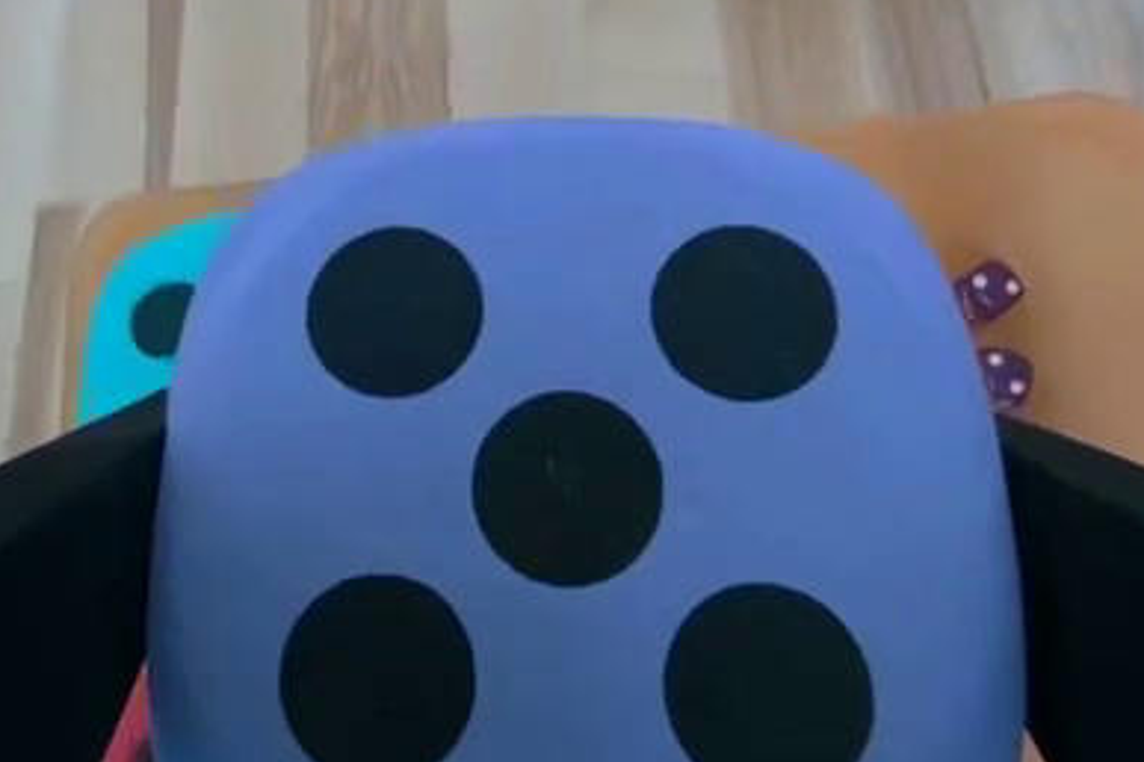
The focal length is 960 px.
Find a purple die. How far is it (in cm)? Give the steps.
Position in the image: (580, 544)
Opposite edges: (167, 454), (997, 454)
Span in the image = 997 - 167 = 830 px
Real span ~ 7.3 cm
Depth = focal length * real span / span in the image = 960 * 7.3 / 830 = 8.4 cm
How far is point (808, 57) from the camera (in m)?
0.30
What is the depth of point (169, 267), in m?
0.21
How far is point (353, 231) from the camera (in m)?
0.09
